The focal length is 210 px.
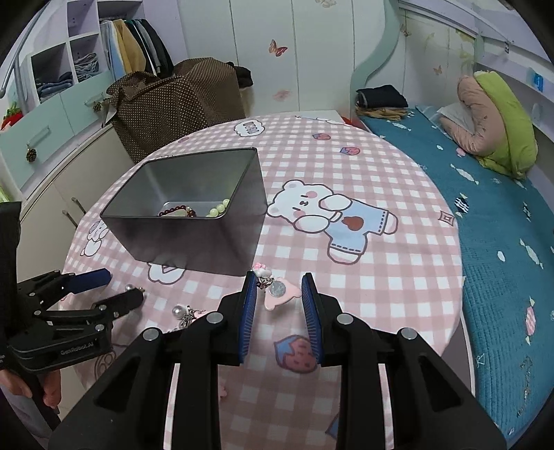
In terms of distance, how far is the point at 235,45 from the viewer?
3.359ft

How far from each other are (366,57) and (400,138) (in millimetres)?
706

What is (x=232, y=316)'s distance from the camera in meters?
0.082

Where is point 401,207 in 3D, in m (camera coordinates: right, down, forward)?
(0.136, -0.020, 0.204)

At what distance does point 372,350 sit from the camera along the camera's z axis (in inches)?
2.28

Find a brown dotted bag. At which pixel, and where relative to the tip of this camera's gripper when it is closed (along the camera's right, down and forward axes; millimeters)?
[173,104], offset (-404, -509, 537)

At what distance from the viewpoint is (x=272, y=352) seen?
12.7 centimetres

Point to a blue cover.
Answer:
(502, 225)

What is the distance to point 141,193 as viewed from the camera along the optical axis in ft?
0.689

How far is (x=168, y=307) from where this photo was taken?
15.8cm

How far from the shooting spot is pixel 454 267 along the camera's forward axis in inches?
5.65

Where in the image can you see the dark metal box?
(194, 215)

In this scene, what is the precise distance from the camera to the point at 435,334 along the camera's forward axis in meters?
0.110

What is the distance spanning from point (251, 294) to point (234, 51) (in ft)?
5.106

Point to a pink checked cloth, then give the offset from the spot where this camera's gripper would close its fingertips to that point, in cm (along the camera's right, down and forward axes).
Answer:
(364, 173), offset (11.0, -10.3, 12.3)

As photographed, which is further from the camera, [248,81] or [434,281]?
[248,81]

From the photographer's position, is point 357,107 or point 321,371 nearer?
point 321,371

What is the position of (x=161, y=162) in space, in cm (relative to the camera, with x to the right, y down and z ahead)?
(-13.0, -7.1, 20.8)

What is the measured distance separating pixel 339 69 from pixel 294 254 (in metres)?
1.489

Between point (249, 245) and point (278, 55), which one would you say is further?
point (278, 55)

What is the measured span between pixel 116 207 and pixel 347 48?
1.552 m
